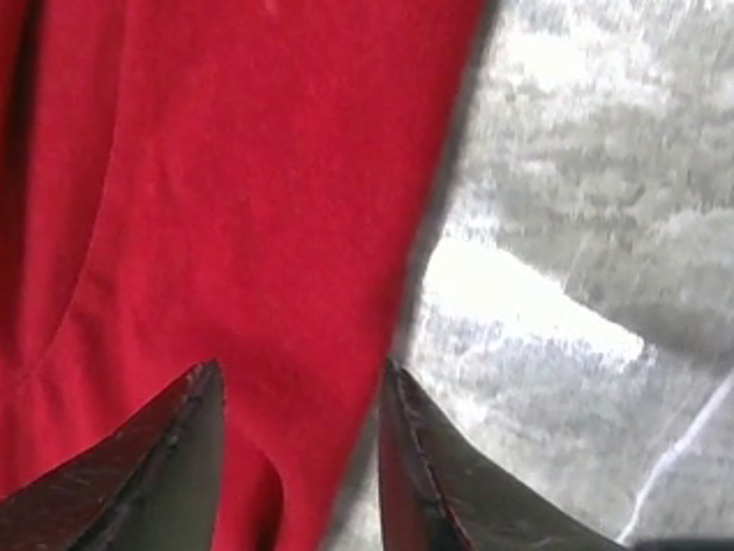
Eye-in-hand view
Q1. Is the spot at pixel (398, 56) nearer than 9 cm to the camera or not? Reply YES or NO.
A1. NO

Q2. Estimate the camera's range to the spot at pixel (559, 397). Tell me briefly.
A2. 17.4 cm, roughly.

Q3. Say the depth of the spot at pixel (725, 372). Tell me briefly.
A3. 15.5 cm from the camera.

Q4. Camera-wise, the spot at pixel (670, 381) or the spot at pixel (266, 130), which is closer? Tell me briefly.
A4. The spot at pixel (670, 381).

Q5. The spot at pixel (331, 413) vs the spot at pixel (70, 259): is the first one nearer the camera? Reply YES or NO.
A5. YES

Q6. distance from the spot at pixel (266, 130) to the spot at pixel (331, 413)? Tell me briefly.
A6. It comes to 6.3 cm.

